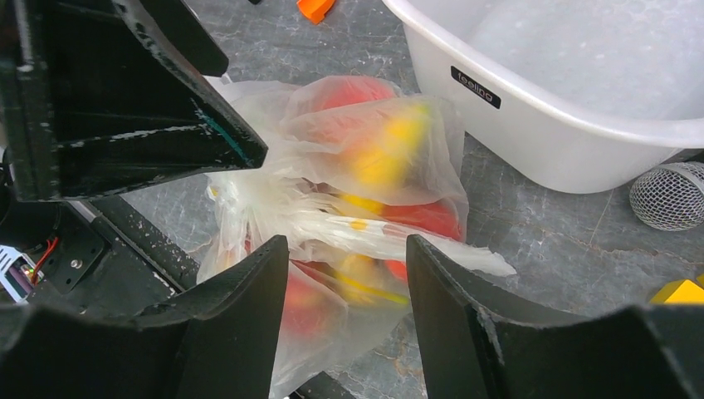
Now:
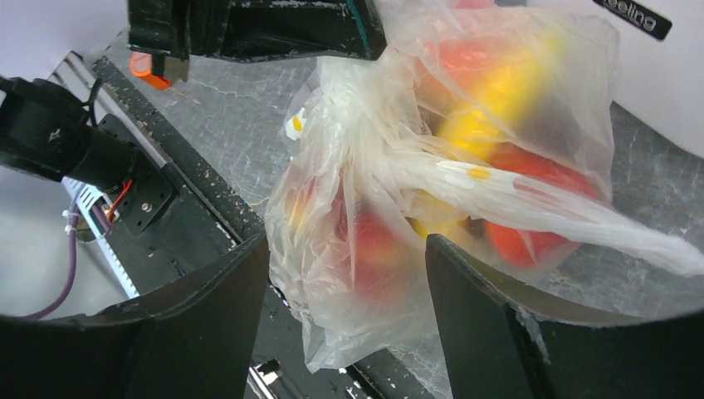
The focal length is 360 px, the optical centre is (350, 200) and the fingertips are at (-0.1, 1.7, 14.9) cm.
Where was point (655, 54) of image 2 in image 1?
[496, 117]
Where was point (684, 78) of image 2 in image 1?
[517, 134]
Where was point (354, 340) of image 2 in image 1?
[285, 375]
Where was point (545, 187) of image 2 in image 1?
[406, 230]
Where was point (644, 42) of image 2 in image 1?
[488, 109]
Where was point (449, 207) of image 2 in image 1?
[343, 251]
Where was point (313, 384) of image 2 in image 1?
out of view
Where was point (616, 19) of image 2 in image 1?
[468, 91]
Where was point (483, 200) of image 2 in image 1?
[364, 245]
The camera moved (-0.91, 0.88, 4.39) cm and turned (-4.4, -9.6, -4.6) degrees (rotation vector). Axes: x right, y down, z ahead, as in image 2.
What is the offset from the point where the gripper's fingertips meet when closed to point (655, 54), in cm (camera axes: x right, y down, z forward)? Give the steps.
Match in image 1: (496, 117)
Lens distortion: small
With the camera's turn undone = (496, 117) rotated by (4.4, 9.6, 4.6) degrees = (585, 94)
Shift in x = 585 − 655 = -70 px
Pixels from centre = 585 − 350 = 235 px
Depth = (focal length × move right − pixels from centre × move ahead) ÷ shift = (360 × (-0.91) − 235 × 4.39) ÷ (-70) = (-327.6 − 1031.65) ÷ (-70) = -1359.25 ÷ (-70) = 19.4 cm
Right of the camera ≈ 16.7 cm
Down from the camera ≈ -8.0 cm
From the fingertips = (right, down, depth) − fingertips = (16.7, -8.0, 19.4) − (-0.1, 1.7, 14.9) = (16.8, -9.7, 4.5) cm
Between the fingers? no
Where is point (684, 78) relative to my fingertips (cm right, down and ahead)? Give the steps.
Match in image 1: (517, 134)
Lens distortion: small
With the camera's turn undone = (517, 134) rotated by (4.4, 9.6, 4.6) degrees = (608, 115)
Shift in x = 608 − 684 = -76 px
Pixels from centre = 608 − 350 = 258 px
Depth = (focal length × move right − pixels from centre × move ahead) ÷ shift = (360 × (-0.91) − 258 × 4.39) ÷ (-76) = (-327.6 − 1132.62) ÷ (-76) = -1460.22 ÷ (-76) = 19.2 cm
Right of the camera ≈ 18.0 cm
Down from the camera ≈ -6.6 cm
From the fingertips = (right, down, depth) − fingertips = (18.0, -6.6, 19.2) − (-0.1, 1.7, 14.9) = (18.1, -8.3, 4.3) cm
Between the fingers? no
